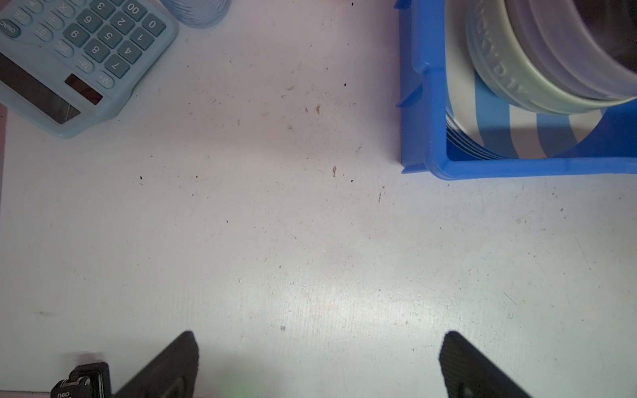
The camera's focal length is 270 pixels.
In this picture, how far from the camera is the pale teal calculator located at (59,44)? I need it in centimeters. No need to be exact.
Approximately 24 cm.

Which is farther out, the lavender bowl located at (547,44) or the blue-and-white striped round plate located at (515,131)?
The blue-and-white striped round plate.

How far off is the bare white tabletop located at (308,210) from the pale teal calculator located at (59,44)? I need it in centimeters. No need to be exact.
Approximately 27 cm.

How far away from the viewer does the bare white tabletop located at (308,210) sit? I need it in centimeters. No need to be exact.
Approximately 29 cm.

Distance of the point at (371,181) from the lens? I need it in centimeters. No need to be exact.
Approximately 29 cm.

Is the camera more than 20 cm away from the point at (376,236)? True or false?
True.

